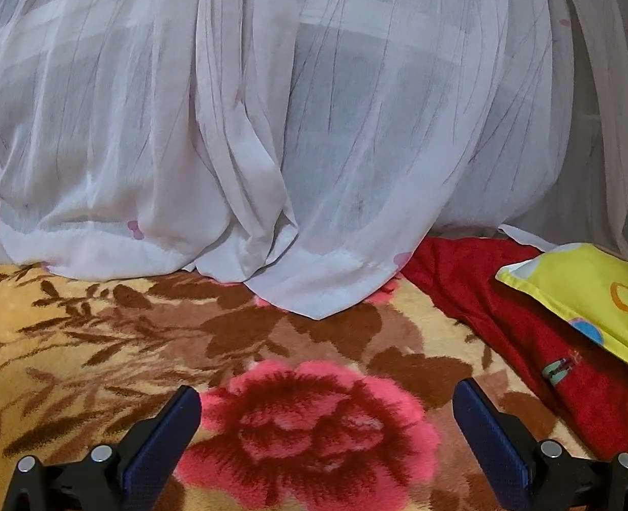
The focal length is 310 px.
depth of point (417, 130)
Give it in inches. Roughly 15 in.
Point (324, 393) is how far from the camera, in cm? Roughly 25 cm.
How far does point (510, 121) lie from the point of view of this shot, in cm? Roughly 41 cm.
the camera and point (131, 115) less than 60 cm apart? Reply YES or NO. YES.
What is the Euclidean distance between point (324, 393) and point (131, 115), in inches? Roughly 17 in.
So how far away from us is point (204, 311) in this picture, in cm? Roughly 36 cm.
